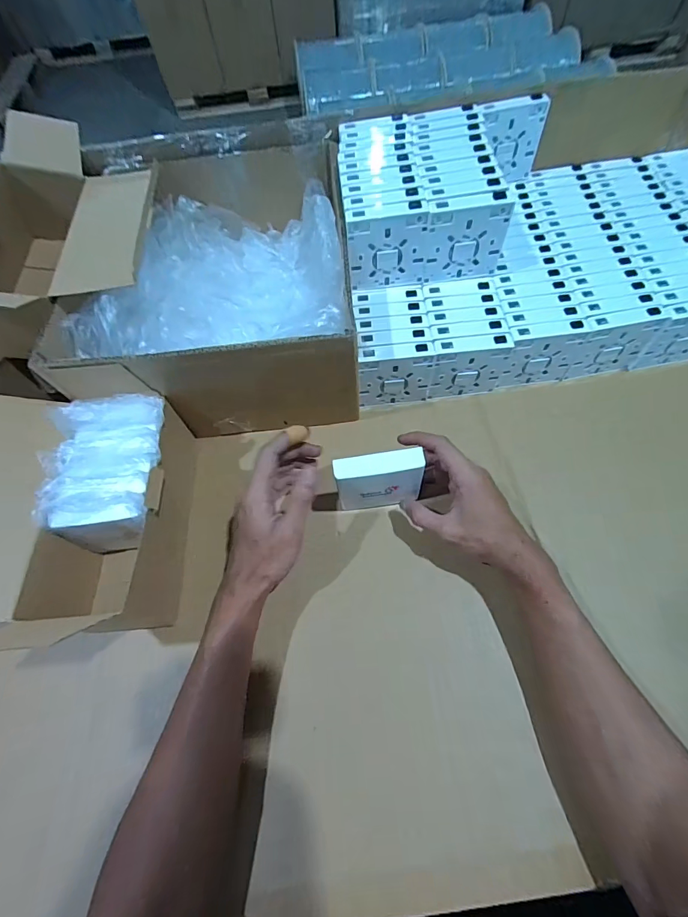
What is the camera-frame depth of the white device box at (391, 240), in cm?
43.6
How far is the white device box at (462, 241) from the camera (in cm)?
43.4
